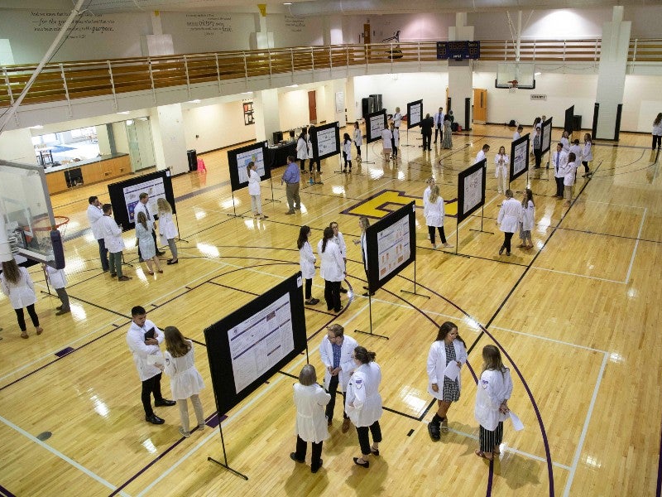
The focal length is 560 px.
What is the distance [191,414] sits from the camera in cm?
766

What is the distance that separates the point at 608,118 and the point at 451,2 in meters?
8.96

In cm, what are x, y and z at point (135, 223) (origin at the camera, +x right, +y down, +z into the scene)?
(-424, -55, 1221)

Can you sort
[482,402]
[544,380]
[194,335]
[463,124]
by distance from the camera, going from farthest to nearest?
[463,124]
[194,335]
[544,380]
[482,402]

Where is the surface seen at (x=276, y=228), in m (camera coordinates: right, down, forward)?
(-1.44, -0.54, 14.95)

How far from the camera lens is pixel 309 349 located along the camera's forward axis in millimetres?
9100

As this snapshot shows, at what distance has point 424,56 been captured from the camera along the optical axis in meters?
27.9

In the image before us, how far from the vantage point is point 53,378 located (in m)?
8.79

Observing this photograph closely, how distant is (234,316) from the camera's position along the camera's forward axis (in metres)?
6.11

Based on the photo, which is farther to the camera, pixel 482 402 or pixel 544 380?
pixel 544 380

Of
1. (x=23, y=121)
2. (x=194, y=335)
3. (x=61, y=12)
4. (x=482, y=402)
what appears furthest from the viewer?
(x=61, y=12)

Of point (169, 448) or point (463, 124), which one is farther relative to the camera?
point (463, 124)

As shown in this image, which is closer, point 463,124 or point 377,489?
point 377,489

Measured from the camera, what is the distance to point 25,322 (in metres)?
10.1

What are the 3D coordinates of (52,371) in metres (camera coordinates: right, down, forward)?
(-4.42, 1.95, 8.98)

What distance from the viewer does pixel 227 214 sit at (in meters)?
16.5

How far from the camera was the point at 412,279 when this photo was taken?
452 inches

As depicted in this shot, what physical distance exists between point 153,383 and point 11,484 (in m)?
1.92

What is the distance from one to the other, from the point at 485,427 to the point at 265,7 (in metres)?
21.6

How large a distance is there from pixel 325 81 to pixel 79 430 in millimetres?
22300

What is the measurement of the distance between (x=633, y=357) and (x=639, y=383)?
2.28 ft

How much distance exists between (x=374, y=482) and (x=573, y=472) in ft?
7.41

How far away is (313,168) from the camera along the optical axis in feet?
68.3
